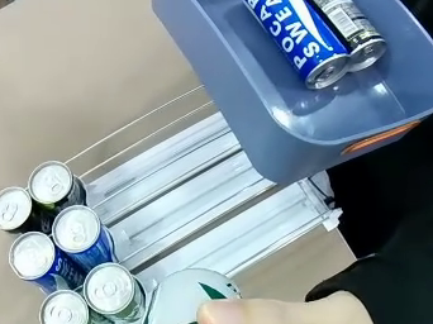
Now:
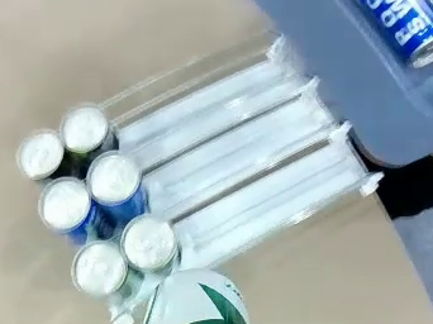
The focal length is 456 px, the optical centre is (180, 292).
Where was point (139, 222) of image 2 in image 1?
[101, 270]
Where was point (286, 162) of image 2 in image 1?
[249, 204]
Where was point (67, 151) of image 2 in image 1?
[35, 204]
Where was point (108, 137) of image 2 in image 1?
[73, 190]
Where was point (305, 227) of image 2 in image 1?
[272, 264]
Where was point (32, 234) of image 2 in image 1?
[11, 284]
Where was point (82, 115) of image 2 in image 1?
[48, 171]
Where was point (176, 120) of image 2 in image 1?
[142, 170]
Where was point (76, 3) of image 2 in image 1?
[48, 60]
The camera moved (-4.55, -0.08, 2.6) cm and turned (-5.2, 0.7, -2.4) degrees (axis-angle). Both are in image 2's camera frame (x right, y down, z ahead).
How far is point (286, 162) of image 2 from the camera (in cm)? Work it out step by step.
In image 1: (249, 204)
Lens distortion: too large to triangulate
Depth by eye ≈ 55.9 cm
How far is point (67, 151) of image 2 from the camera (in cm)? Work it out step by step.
In image 1: (35, 204)
Lens distortion: too large to triangulate
Depth by eye ≈ 45.4 cm
